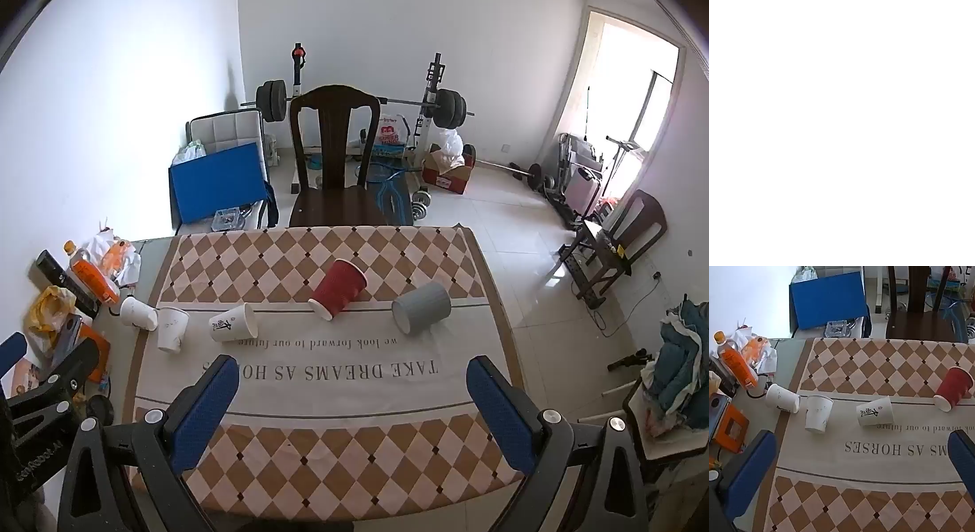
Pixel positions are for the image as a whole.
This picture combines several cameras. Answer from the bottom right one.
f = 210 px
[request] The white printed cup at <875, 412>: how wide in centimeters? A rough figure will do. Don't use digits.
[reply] Six centimetres
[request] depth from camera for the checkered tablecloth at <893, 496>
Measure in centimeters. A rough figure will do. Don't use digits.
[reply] Forty-two centimetres
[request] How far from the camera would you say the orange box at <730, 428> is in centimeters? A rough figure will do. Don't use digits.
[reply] Forty-seven centimetres
